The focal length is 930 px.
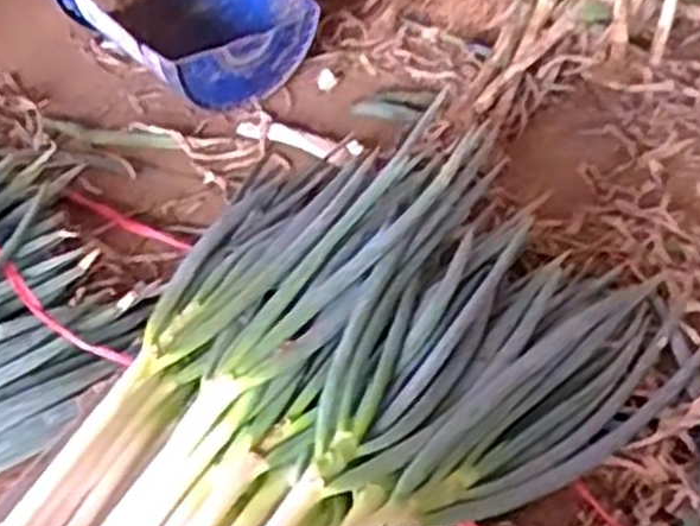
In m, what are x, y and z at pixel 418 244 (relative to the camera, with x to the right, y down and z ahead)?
(0.073, -0.020, 1.019)

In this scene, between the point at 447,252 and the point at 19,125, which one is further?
the point at 19,125

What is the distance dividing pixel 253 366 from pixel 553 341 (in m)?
0.34

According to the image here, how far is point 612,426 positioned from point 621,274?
259 mm

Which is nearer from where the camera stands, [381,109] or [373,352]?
[373,352]

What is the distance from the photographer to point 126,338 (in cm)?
111.8

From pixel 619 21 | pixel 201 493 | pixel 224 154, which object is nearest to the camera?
pixel 201 493

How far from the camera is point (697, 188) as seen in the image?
56.68 inches

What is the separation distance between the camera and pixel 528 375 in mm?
1004

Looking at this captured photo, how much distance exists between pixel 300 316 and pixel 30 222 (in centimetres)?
44.0

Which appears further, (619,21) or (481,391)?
(619,21)

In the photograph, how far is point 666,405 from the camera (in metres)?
1.08

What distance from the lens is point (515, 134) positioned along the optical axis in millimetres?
1515

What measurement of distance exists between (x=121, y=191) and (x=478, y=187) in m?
0.56

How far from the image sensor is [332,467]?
2.799 feet

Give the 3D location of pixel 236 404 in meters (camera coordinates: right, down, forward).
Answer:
(-0.111, 0.138, 0.901)

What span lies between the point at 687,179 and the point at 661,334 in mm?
379

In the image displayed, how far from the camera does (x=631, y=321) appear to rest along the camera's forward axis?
1.16 m

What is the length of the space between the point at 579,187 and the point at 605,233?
108 mm

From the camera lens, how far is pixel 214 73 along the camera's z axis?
1.47 m

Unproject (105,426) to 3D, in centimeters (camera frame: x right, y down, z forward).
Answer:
(-22.8, 15.2, 84.8)

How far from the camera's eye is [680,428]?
1058mm

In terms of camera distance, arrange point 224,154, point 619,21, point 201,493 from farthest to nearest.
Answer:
point 619,21 → point 224,154 → point 201,493
